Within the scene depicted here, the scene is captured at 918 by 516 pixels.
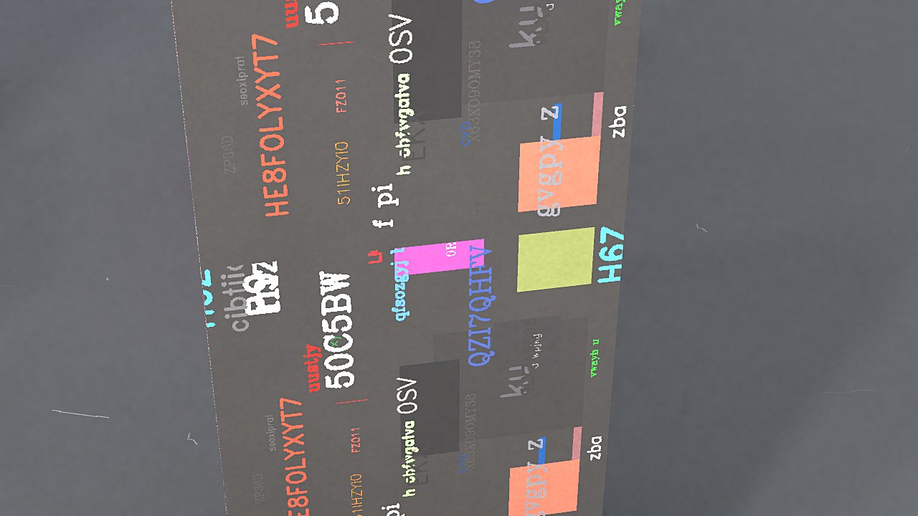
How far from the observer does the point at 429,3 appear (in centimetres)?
23.8

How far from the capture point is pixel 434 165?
254mm

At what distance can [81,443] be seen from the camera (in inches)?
16.11

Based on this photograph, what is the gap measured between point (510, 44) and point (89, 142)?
0.311 meters

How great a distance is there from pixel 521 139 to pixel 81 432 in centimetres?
20.0

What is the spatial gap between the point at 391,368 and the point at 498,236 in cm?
3.1

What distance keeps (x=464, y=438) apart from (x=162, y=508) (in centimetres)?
12.8

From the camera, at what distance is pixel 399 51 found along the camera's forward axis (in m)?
0.242

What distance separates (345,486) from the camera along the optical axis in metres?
0.290

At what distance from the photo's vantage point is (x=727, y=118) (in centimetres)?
54.2

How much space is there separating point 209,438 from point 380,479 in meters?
0.130

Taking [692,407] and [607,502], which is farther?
[692,407]

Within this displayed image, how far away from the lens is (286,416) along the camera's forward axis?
27.8cm

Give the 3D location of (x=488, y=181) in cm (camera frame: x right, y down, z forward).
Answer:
(0.5, -1.2, 25.8)

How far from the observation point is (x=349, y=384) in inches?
10.89

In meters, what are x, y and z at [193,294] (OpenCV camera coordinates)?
(-0.075, 0.010, 0.461)

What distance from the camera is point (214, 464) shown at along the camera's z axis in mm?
403

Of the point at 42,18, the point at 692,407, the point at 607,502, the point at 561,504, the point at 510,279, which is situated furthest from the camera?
the point at 42,18

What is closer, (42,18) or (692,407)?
(692,407)

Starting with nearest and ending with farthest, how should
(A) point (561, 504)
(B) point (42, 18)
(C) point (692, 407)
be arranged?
(A) point (561, 504)
(C) point (692, 407)
(B) point (42, 18)

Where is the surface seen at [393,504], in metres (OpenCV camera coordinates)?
(-0.012, 0.045, 0.295)

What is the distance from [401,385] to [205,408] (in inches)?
6.03

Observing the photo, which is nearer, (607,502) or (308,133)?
(308,133)
